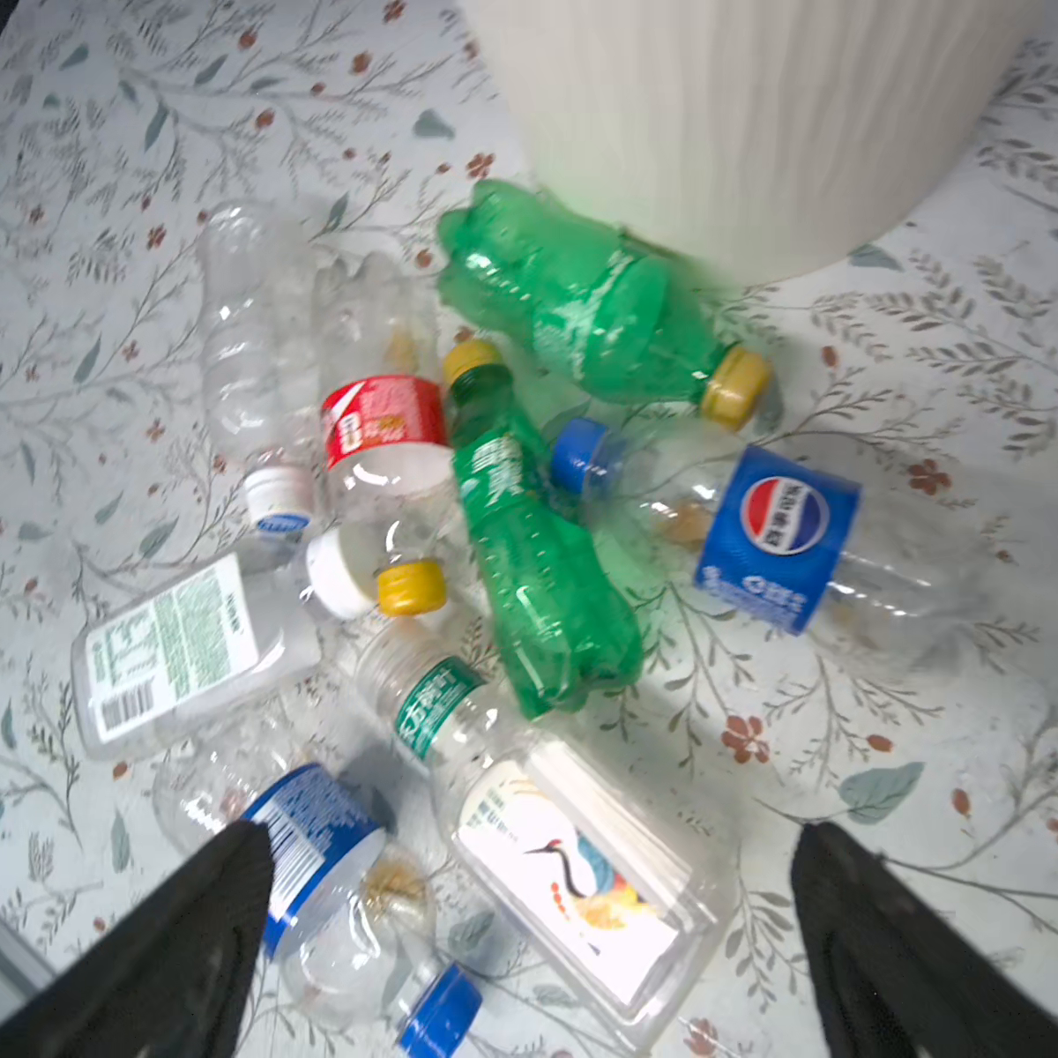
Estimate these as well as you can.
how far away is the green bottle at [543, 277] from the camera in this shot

Approx. 249 millimeters

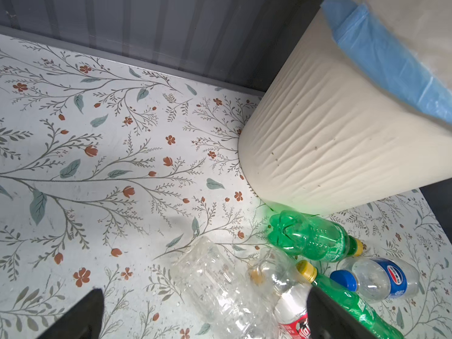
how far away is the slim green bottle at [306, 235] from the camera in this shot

Approx. 286 millimeters

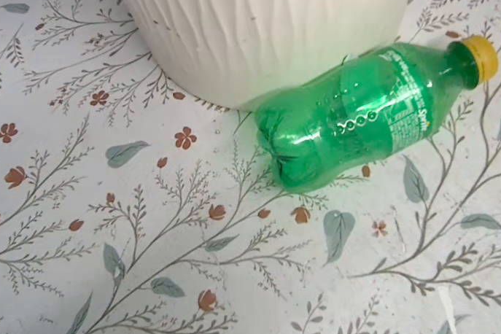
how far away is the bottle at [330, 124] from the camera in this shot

Approx. 288 millimeters

